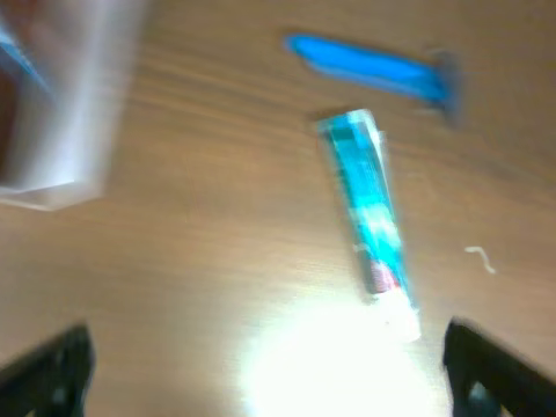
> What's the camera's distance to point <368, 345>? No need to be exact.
about 28 cm
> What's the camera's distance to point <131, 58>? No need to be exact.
about 22 cm
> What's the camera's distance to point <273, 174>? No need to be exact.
about 25 cm
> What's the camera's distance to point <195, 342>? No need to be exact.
about 25 cm
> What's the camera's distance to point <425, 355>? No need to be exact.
about 30 cm
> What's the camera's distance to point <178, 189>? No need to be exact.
about 24 cm
